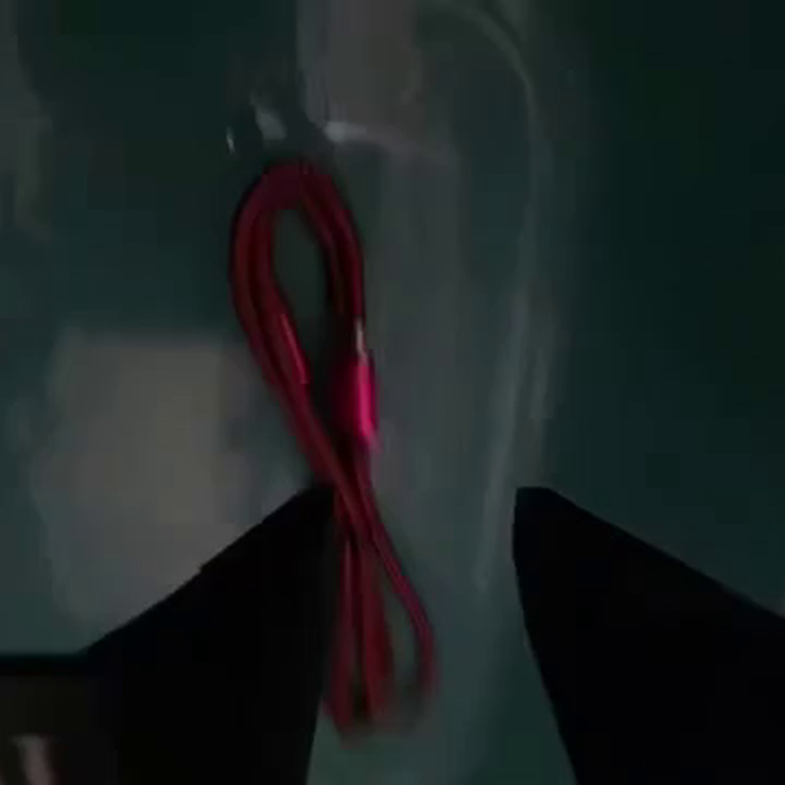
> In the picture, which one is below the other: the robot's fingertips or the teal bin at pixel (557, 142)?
the robot's fingertips
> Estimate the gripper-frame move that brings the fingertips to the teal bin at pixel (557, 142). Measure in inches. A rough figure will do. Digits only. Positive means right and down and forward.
1, -2, 3
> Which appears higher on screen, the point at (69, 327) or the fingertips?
the point at (69, 327)
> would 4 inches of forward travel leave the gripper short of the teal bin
nope
